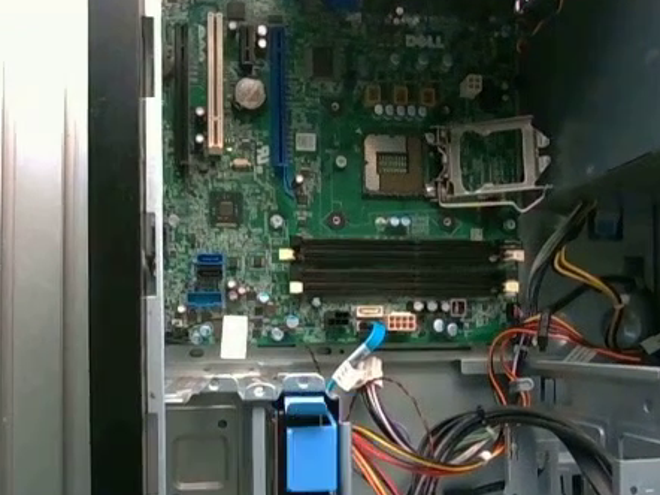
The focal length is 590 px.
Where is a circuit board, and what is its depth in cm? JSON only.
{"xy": [305, 160], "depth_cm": 38.2}
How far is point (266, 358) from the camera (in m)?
0.384
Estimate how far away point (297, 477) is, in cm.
23.9
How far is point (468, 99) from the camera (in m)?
0.392
